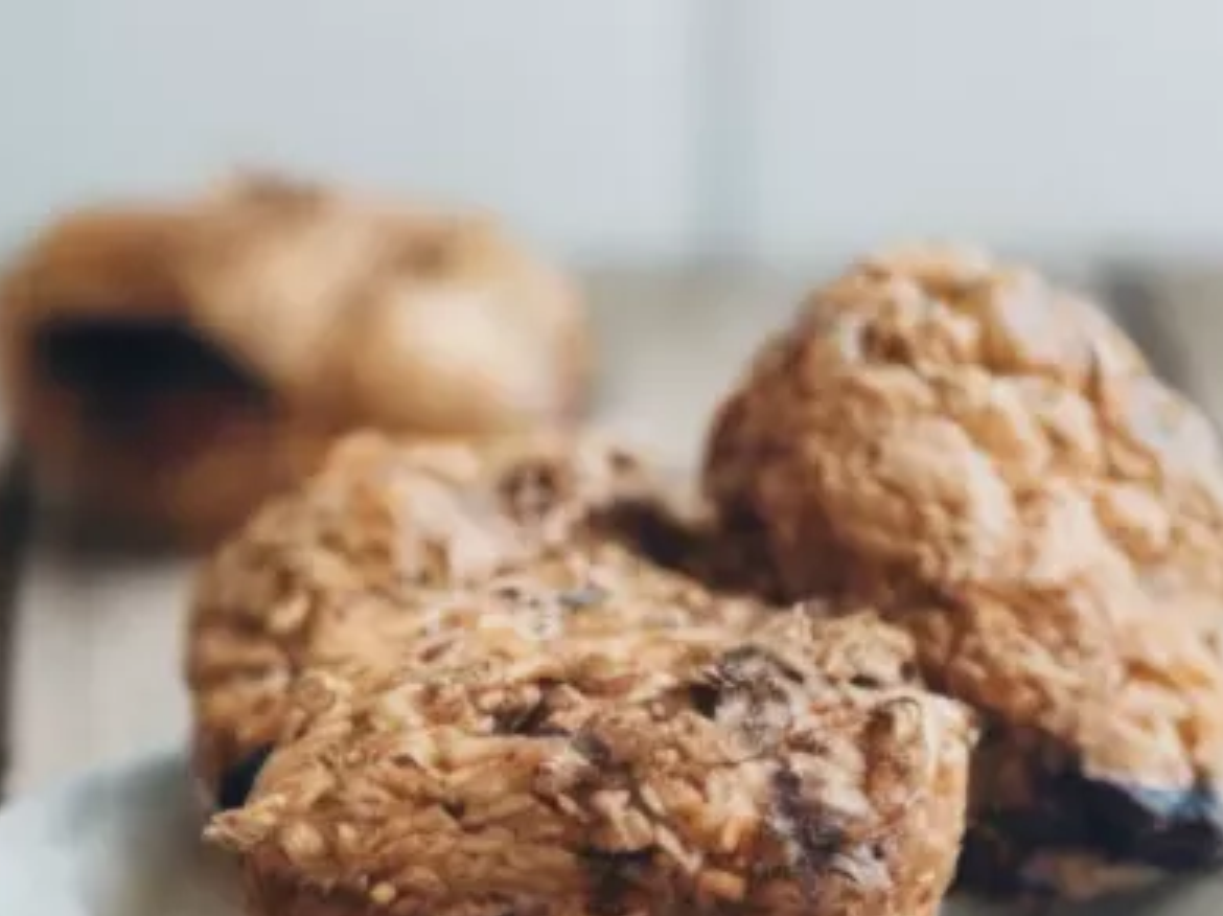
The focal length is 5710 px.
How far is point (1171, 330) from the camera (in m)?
0.821
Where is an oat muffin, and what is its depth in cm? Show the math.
Position in the image: (609, 848)
Opposite edges: (246, 879), (961, 823)
Size in the image = sqrt((961 - 246)^2 + (879 - 823)^2) = 717 px
Physical size: about 6.5 cm
Distance from the camera = focal length * physical size / size in the image = 5710 * 6.5 / 717 = 51.8 cm
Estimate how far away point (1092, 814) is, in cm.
54.0
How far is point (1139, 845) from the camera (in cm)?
54.2
